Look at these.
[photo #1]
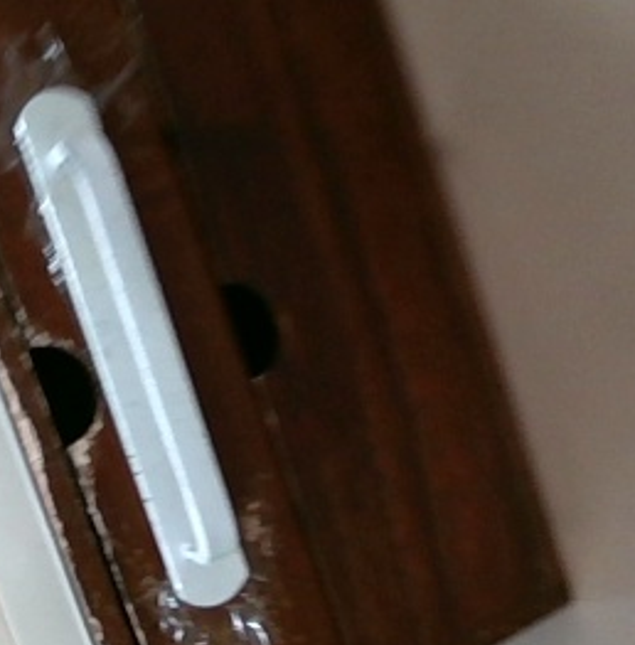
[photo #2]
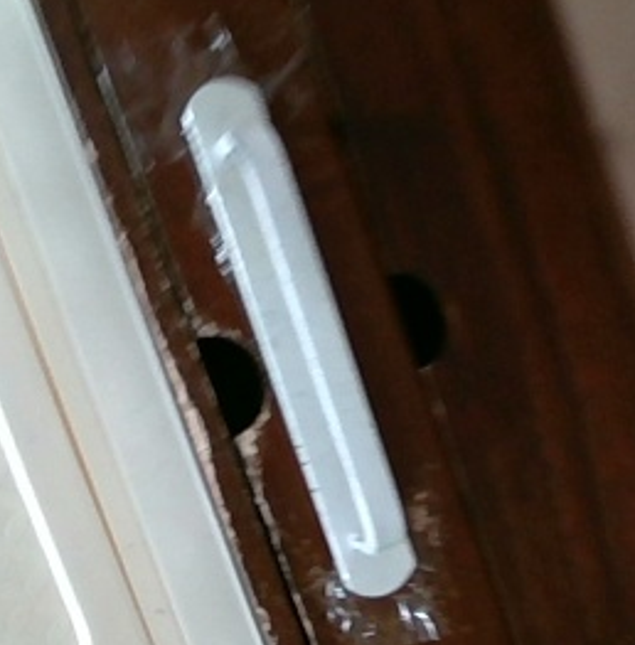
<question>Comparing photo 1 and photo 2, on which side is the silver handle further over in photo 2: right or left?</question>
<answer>right</answer>
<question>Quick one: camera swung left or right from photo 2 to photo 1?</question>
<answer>right</answer>
